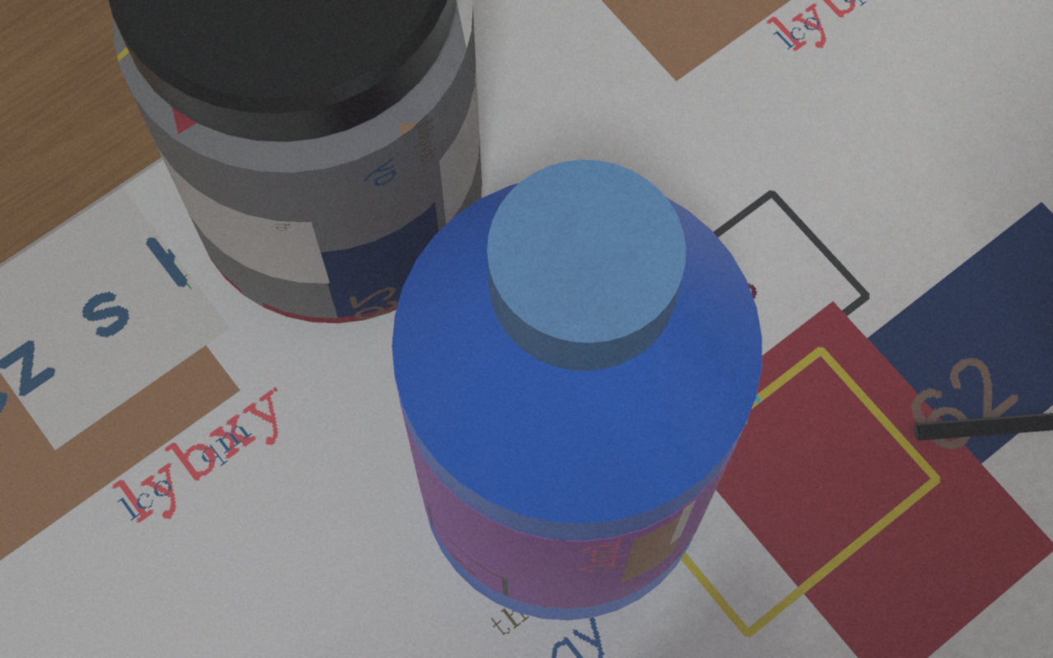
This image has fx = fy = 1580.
Prompt: I want to know how far the bottle seen at column 572, row 386 is from the camera. Give it in cm. Reply in plain English.
Response: Estimated at 25.1 cm.

Prompt: distance the bottle seen at column 572, row 386 and the surface at column 102, row 324
Give it in cm. Reply in plain English.
Response: Around 16.8 cm, point to point.

Prompt: Is the surface at column 151, row 442 less than 16 cm from the camera?
Response: Nope.

Prompt: how far away is the surface at column 221, row 42 from the camera in this shot
Give it in cm. Reply in plain English.
Response: It's about 28.3 cm away.

Prompt: Is the distance from the camera to the surface at column 6, row 657 smaller than the distance from the camera to the surface at column 549, row 376?
Response: Nope.

Prompt: Give the depth of the surface at column 636, row 556 relative to the camera. Give it in cm. Reply in plain English.
Response: 30.1 cm or so.

Prompt: Could you estimate how far the surface at column 340, row 535 is from the camera? Give it in cm. Reply in plain English.
Response: That's 36.1 cm.

Prompt: Looking at this photo, what's the depth of the surface at column 102, row 324? Give it in cm. Reply in plain English.
Response: Estimated at 37.8 cm.

